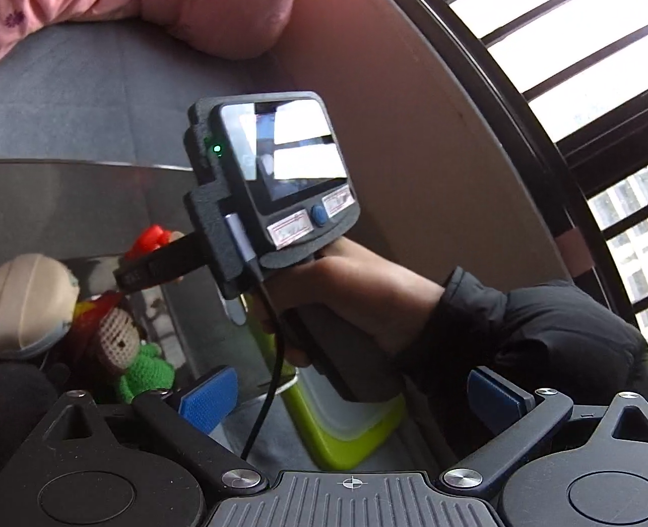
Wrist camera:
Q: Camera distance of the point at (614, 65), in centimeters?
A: Somewhere near 42.5 centimeters.
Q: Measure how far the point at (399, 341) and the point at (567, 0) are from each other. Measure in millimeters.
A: Just about 679 millimeters.
